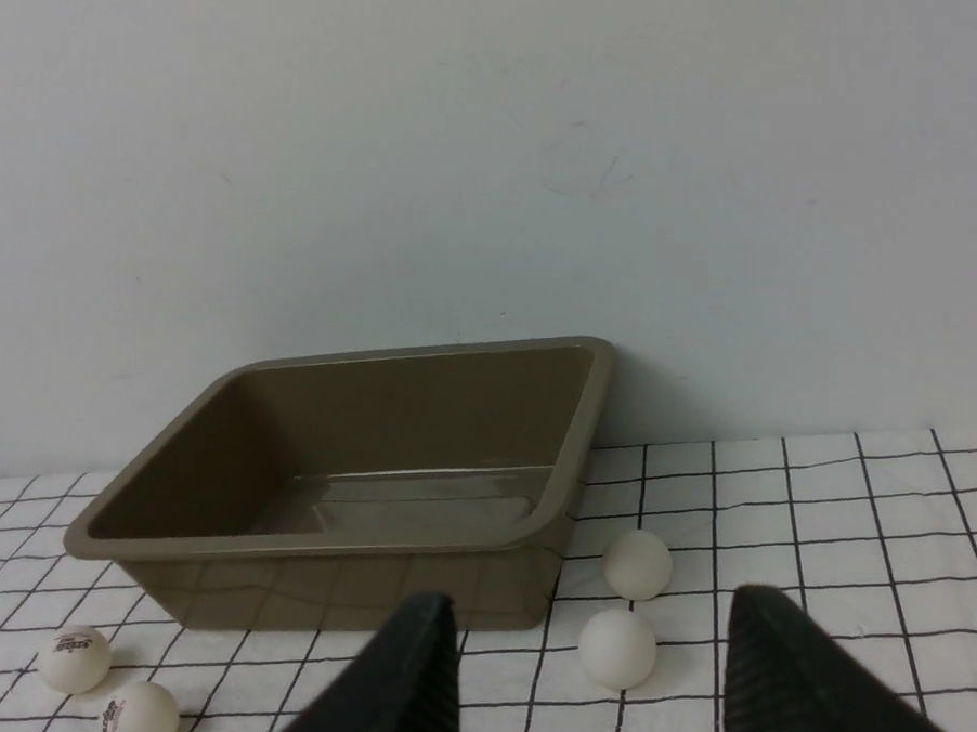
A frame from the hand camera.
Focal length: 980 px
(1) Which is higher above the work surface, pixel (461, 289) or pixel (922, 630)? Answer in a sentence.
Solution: It's pixel (461, 289).
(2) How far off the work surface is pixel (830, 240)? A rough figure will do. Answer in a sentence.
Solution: Its height is 14cm.
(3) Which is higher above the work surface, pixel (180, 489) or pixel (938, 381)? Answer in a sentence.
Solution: It's pixel (180, 489).
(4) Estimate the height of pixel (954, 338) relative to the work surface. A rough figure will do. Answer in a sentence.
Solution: Its height is 7cm.
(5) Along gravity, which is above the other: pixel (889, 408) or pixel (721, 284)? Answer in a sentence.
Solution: It's pixel (721, 284).
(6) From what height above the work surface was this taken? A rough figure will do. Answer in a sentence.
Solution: It's 38cm up.
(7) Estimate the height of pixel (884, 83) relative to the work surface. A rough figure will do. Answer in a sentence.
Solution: It's 23cm up.
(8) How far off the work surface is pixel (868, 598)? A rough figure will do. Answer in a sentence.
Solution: Its height is 0cm.
